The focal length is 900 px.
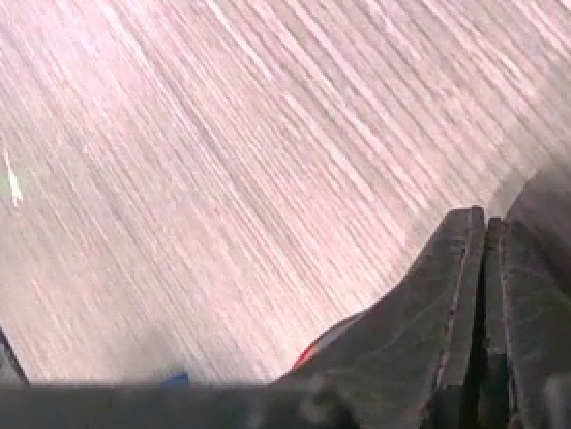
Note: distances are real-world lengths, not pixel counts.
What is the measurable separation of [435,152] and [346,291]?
0.049 meters

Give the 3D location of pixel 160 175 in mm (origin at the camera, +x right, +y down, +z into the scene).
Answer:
(-32, -11, 257)

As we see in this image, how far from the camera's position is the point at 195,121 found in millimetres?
230

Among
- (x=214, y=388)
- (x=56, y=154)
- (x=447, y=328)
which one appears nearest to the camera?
(x=214, y=388)

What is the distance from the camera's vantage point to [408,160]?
166mm

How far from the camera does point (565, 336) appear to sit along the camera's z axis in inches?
3.43

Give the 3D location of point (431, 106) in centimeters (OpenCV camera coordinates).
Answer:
(2.6, -1.9, 15.6)

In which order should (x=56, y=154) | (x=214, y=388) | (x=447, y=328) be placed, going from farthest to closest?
1. (x=56, y=154)
2. (x=447, y=328)
3. (x=214, y=388)

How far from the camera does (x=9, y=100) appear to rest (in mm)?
341

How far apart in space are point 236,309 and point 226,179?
3.6 centimetres

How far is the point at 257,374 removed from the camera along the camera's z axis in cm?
24.4

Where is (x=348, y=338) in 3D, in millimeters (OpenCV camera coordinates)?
(7, 12, 92)

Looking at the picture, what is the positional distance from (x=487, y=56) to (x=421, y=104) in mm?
20

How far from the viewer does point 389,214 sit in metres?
0.176

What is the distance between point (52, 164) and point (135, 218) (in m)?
0.057

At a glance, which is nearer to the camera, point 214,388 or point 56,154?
point 214,388

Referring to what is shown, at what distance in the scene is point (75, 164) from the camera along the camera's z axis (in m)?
0.307

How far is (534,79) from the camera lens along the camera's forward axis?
134 mm

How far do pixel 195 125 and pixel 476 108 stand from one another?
99mm

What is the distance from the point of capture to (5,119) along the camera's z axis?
1.148 feet
